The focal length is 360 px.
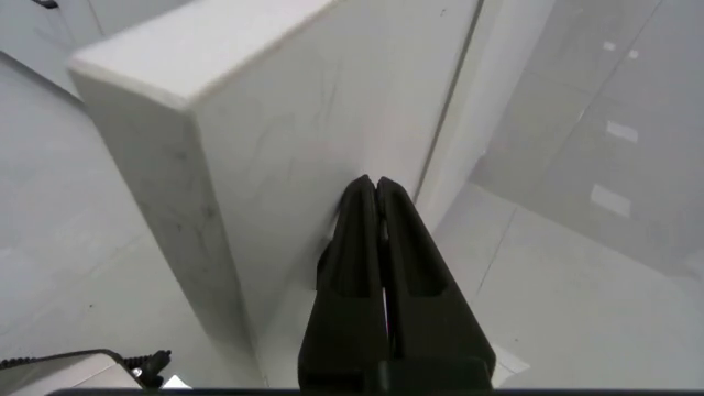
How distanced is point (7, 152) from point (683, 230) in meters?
1.917

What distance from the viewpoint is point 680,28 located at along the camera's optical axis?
69.6 centimetres

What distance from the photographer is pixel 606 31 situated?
0.752 m

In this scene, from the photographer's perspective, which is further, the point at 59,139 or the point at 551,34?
the point at 59,139

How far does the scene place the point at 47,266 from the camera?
82.9 centimetres

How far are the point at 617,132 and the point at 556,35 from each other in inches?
11.11

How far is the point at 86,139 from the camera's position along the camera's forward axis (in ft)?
3.748

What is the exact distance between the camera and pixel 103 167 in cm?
105.9

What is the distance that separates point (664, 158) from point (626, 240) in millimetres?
256

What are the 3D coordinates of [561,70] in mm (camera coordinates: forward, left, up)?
(832, -494, 307)

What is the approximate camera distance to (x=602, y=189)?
3.112ft

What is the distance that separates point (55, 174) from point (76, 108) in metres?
0.338

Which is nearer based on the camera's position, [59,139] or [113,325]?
[113,325]

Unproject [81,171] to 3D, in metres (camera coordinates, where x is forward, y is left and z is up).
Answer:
(1.046, 0.793, 0.091)

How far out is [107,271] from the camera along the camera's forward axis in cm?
83.6

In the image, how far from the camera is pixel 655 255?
962mm

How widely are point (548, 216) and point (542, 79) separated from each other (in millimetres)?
417

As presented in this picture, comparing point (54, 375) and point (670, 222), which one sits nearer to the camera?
point (54, 375)

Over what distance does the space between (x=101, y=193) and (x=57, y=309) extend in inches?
13.87

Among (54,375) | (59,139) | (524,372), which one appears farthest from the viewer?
(59,139)

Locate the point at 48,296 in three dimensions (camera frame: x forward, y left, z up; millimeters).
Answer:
(777, 660, -207)

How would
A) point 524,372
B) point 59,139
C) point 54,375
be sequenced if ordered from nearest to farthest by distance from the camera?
point 54,375 < point 524,372 < point 59,139

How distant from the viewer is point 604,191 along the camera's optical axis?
0.951 meters
